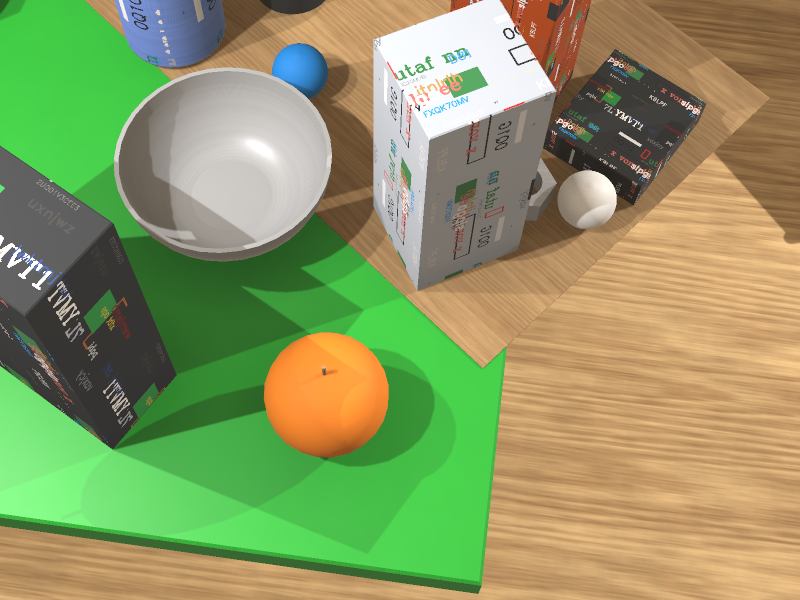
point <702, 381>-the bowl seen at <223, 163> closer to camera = the bowl seen at <223, 163>
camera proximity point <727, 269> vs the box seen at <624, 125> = the box seen at <624, 125>
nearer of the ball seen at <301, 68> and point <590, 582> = the ball seen at <301, 68>
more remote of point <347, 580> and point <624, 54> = point <347, 580>
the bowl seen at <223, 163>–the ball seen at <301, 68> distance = 8.6 cm
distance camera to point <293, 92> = 78.4 cm
